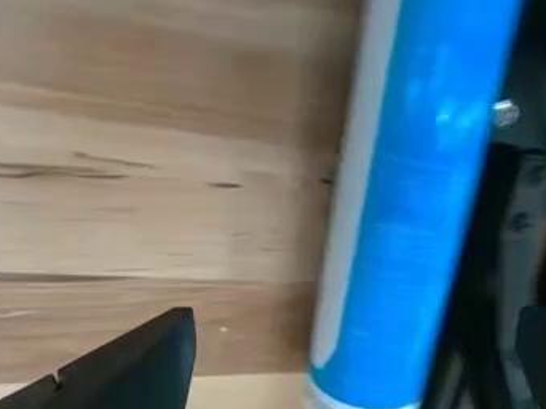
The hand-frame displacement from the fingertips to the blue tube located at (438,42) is 2.5 centimetres right, 5.7 centimetres up and 6.7 centimetres forward.
